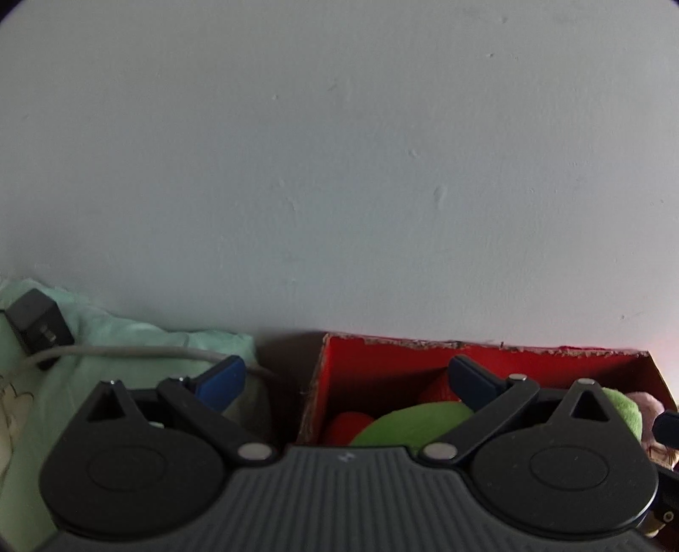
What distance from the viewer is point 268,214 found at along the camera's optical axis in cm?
16.3

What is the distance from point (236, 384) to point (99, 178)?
168 millimetres

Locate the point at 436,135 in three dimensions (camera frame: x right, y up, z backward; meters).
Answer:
(0.043, 0.071, -0.132)

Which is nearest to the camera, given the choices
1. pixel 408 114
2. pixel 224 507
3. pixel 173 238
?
pixel 224 507

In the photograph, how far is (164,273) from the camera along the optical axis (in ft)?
0.630

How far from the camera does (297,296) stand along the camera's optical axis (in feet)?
0.627

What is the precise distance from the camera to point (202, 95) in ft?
0.422

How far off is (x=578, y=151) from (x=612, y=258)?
78 mm

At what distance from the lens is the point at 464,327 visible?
0.624ft

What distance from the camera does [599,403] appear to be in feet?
0.219

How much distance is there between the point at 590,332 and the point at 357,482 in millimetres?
222

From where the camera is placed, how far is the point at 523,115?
0.119 m

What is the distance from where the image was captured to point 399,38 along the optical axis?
0.108m

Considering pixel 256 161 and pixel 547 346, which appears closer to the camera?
pixel 256 161

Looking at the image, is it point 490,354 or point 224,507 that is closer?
point 224,507

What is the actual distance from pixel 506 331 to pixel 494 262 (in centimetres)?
5.5

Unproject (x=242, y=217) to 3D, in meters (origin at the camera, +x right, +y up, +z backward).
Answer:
(-0.057, 0.038, -0.166)

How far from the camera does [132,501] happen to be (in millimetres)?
38

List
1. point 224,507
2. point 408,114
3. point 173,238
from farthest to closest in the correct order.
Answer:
point 173,238 > point 408,114 > point 224,507

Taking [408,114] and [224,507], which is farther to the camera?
[408,114]

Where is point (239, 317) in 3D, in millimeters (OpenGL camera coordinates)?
(-71, -20, -206)

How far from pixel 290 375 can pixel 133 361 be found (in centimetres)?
11.3

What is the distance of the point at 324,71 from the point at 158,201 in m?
0.122
